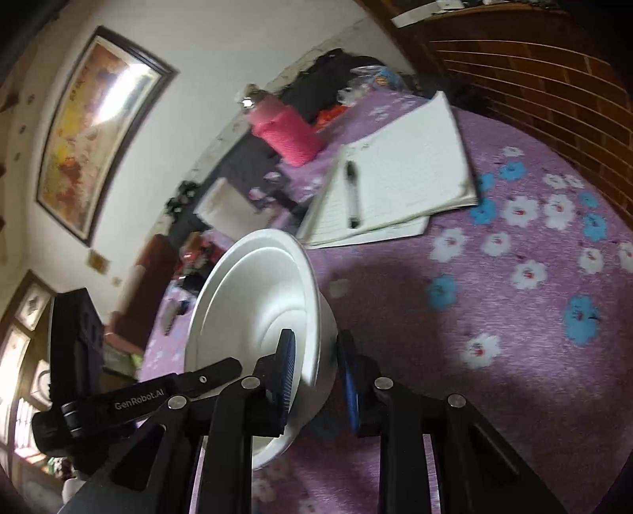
### How far from the camera would you say pixel 362,268 is? Answer in a sentence.
Pixel 362,268 sits 7.8 inches from the camera.

### For my depth test, please say which of pixel 189,283 and pixel 357,282 is the farther object. Answer in a sentence.
As for pixel 189,283 and pixel 357,282, the farther away is pixel 189,283.

### what is distance of pixel 421,368 to the camera
Answer in a sentence.
The z-distance from the camera to pixel 421,368 is 4.9 inches.

### delta depth pixel 160,336 vs pixel 481,261? Answer in a sentence.
The front-to-back separation from pixel 481,261 back to pixel 160,336 is 17.0 inches.

### How much distance separates the camera from pixel 158,271? Answer in a sentence.
In this image, the depth of pixel 158,271 is roughly 62.5 inches.

### distance from pixel 421,368 to pixel 357,282? Answer in a sentence.
The actual distance between pixel 421,368 and pixel 357,282 is close to 3.5 inches.

### Please estimate how far pixel 362,268 lies from pixel 158,271. Answer in a sentence.
The vector from pixel 362,268 to pixel 158,271 has a length of 72.6 inches.

